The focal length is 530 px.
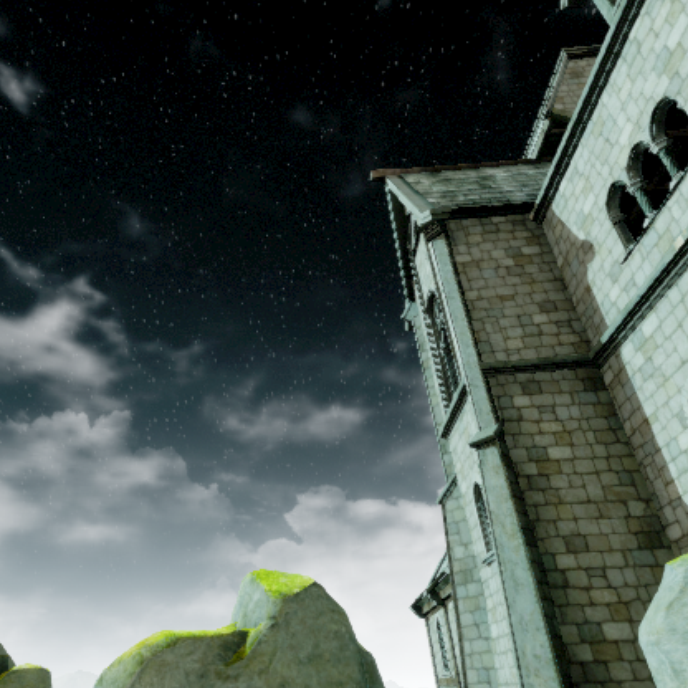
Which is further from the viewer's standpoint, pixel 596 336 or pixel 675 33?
pixel 596 336

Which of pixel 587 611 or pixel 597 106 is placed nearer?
pixel 587 611

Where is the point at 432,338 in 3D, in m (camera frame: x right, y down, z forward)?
(2.85, -0.06, 18.15)

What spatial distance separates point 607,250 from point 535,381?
3499mm

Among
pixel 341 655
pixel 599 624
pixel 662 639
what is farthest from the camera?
pixel 599 624

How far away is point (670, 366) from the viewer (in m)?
11.6

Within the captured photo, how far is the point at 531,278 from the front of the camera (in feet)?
52.1

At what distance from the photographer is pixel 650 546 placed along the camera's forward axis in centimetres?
1155

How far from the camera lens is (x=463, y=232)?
1694 centimetres

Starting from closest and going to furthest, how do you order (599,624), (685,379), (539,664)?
(539,664) < (599,624) < (685,379)

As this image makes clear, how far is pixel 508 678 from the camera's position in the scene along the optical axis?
1220cm

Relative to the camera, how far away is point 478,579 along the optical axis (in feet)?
47.3

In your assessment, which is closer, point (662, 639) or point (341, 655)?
point (662, 639)

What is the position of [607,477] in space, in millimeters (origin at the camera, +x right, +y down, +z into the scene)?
(5969, 3139, 12440)

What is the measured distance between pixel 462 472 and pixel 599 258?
6654 mm

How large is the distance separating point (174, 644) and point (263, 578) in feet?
7.09

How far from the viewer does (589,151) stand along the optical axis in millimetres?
14478

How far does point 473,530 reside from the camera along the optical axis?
1483 cm

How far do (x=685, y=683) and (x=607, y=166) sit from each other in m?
11.4

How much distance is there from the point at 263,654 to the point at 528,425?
8477 millimetres

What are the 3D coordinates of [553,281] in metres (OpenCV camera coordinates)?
(5.79, -1.60, 15.84)

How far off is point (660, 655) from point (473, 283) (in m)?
10.9

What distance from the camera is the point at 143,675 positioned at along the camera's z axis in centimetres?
642
